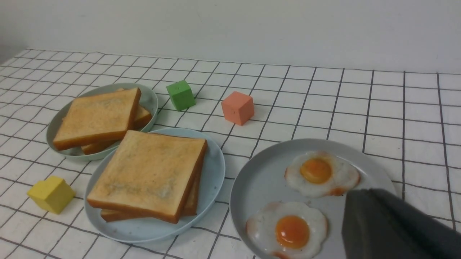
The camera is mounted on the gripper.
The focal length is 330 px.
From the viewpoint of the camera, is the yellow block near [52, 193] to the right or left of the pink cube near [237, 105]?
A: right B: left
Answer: B
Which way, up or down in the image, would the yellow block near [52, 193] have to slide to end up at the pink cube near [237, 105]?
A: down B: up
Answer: B
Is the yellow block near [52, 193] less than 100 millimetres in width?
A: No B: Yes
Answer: B
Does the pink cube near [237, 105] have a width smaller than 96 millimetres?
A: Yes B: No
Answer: A
